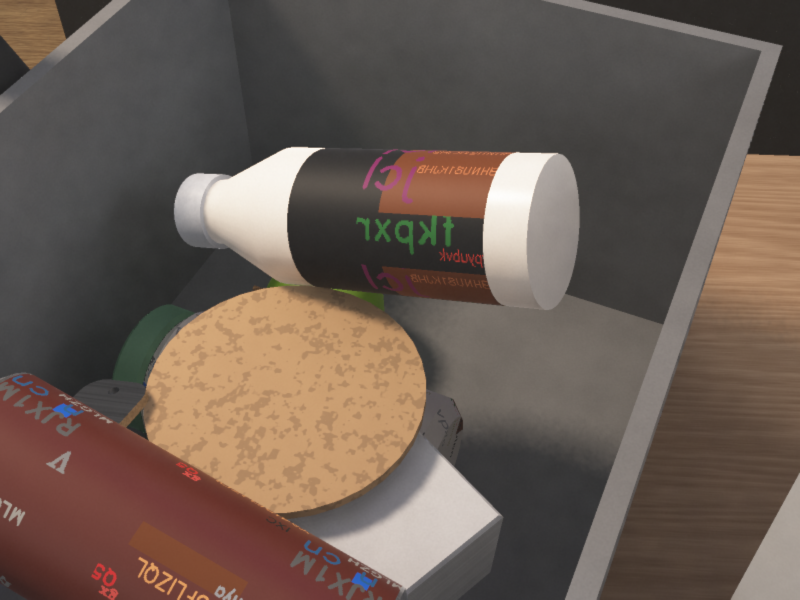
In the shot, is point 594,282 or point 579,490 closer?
point 579,490

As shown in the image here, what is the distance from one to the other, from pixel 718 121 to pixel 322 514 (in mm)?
234

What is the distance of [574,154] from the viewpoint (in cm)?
46.2

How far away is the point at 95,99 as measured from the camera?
41.3 centimetres

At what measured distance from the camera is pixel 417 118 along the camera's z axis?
48.7 cm

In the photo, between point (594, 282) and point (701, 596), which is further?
point (594, 282)

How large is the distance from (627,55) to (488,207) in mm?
135

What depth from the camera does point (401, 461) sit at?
330mm

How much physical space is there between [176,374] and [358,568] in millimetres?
115

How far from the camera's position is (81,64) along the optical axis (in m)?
0.398

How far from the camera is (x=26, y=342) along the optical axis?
42.0 cm

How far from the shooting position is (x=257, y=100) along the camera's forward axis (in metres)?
0.525

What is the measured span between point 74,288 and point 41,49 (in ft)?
6.791

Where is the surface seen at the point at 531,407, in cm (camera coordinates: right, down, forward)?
(6.3, 5.2, 47.9)

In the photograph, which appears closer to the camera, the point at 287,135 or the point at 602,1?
the point at 287,135

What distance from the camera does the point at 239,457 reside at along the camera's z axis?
0.327 metres

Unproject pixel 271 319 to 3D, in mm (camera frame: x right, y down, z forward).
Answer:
(-47, 7, 367)
